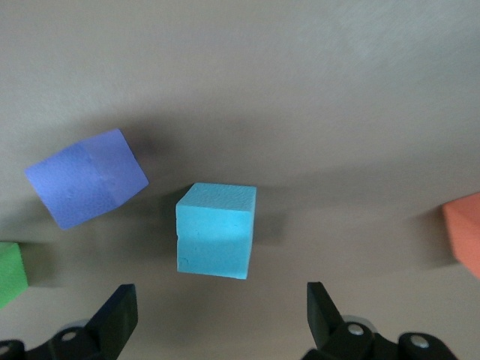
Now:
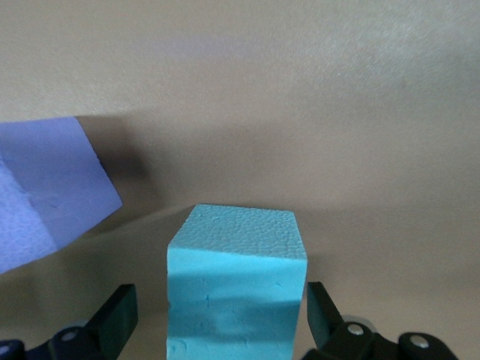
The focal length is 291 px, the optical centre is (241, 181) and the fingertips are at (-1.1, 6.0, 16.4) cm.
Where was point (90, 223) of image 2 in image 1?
[132, 193]
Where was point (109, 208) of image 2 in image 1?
[141, 185]
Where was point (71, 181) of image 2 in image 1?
[120, 169]
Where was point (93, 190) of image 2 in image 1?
[132, 175]
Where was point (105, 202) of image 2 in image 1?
[139, 181]
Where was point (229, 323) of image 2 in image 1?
[211, 247]
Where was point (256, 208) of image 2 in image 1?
[232, 185]
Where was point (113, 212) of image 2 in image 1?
[143, 188]
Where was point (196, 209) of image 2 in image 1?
[194, 185]
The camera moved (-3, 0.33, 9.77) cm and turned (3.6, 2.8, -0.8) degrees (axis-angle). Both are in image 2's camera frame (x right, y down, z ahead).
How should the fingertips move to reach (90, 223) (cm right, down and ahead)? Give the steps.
In image 1: (132, 193)
Lens distortion: small
Corrected for the turn = (132, 193) rotated by (-3.6, -2.8, 0.8) degrees = (115, 210)
Shift in x = 115 - 90 = 25 px
Pixels from centre = 115 - 241 = -126 px
Depth = (focal length · move right - pixels from centre · move ahead) / shift = (291 · (-3) - (-126) · 9.77) / 25 = (-873 - (-1231.02)) / 25 = 358.02 / 25 = 14.3 cm
Right of the camera = (x - centre x) · depth / focal length = (90 - 241) · 14.3 / 291 = -7.4 cm
Down from the camera = (y - centre y) · depth / focal length = (223 - 181) · 14.3 / 291 = 2.1 cm
Offset = (right, down, depth) - fingertips = (-7.4, 2.1, 14.3) - (-1.1, 6.0, 16.4) = (-6.3, -3.9, -2.1) cm
Between the fingers? no
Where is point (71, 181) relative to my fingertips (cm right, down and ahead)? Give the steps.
In image 1: (120, 169)
Lens distortion: small
Corrected for the turn = (120, 169) rotated by (-3.6, -2.8, 0.8) degrees = (103, 185)
Shift in x = 103 - 71 = 32 px
Pixels from centre = 103 - 241 = -138 px
Depth = (focal length · move right - pixels from centre · move ahead) / shift = (291 · (-3) - (-138) · 9.77) / 32 = (-873 - (-1348.26)) / 32 = 475.26 / 32 = 14.9 cm
Right of the camera = (x - centre x) · depth / focal length = (71 - 241) · 14.9 / 291 = -8.7 cm
Down from the camera = (y - centre y) · depth / focal length = (181 - 181) · 14.9 / 291 = 0.0 cm
Offset = (right, down, depth) - fingertips = (-8.7, 0.0, 14.9) - (-1.1, 6.0, 16.4) = (-7.6, -6.0, -1.5) cm
Between the fingers? no
